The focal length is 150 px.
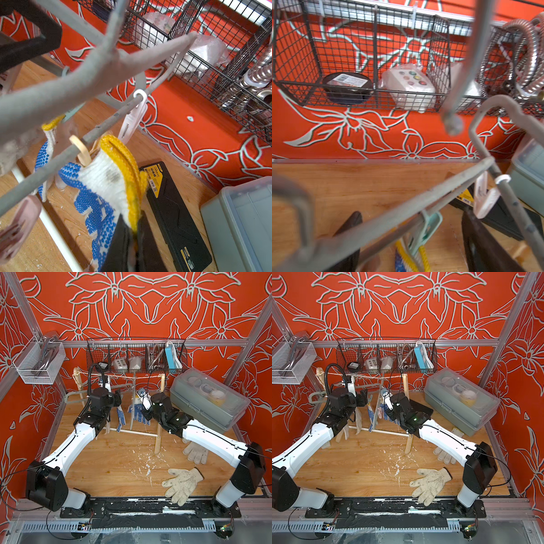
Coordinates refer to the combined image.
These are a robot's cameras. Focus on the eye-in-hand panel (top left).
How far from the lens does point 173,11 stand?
0.354 metres

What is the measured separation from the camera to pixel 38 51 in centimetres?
11.5

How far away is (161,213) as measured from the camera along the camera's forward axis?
37.9 centimetres

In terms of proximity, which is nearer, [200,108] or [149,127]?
[200,108]

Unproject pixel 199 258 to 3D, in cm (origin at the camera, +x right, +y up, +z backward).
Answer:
(14.2, -25.8, -35.3)

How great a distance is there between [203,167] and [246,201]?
0.187m

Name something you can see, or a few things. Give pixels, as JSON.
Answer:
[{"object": "grey hanger", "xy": [50, 168]}, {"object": "white clip", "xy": [134, 118]}]

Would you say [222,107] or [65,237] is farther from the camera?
[65,237]

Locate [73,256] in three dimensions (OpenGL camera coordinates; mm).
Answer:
(-118, -212, -289)

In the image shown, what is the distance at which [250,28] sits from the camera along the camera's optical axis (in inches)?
12.13

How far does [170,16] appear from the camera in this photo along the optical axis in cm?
35.9

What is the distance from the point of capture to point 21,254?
0.267 meters

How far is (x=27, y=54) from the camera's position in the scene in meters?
0.107

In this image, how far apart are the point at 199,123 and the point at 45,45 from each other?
42.8 centimetres

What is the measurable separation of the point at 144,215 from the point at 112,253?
0.029 m

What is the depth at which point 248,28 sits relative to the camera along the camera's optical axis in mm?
312

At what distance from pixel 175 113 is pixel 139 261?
44.8 centimetres
